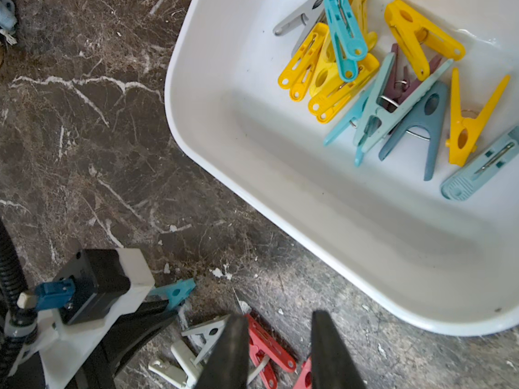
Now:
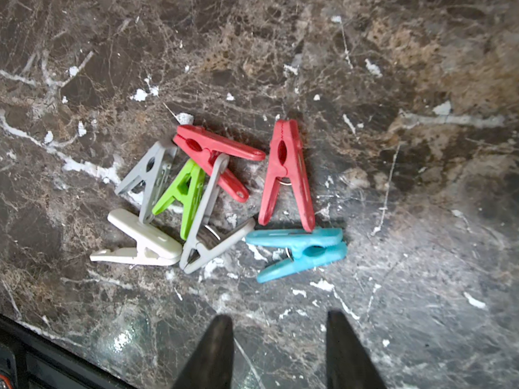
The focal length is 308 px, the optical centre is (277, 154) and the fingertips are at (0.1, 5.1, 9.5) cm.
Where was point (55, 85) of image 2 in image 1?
[157, 229]
